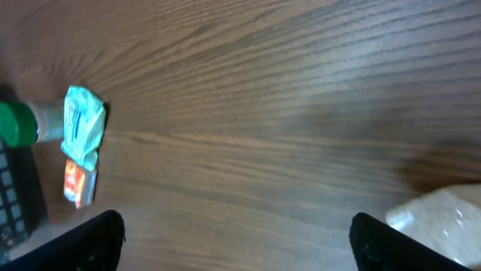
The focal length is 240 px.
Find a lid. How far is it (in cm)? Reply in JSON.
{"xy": [17, 117], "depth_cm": 33.8}
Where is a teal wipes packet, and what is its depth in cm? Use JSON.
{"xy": [84, 110], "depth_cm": 35.4}
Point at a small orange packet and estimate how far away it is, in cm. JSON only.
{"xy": [79, 183], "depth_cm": 40.2}
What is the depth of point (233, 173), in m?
0.28
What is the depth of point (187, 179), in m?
0.31
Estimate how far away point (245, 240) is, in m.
0.29
